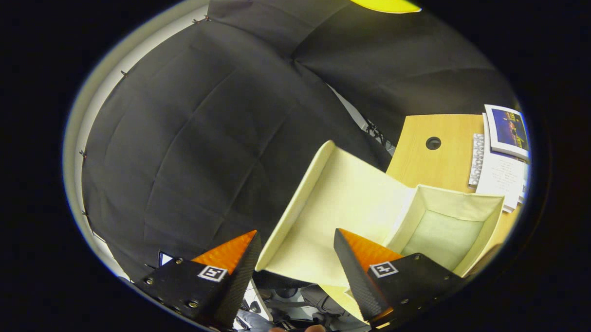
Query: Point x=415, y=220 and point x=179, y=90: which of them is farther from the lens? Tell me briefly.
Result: Point x=179, y=90 is the farther one.
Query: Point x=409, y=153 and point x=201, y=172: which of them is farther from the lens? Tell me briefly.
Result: Point x=201, y=172 is the farther one.
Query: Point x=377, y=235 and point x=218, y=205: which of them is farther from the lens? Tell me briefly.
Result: Point x=218, y=205 is the farther one.
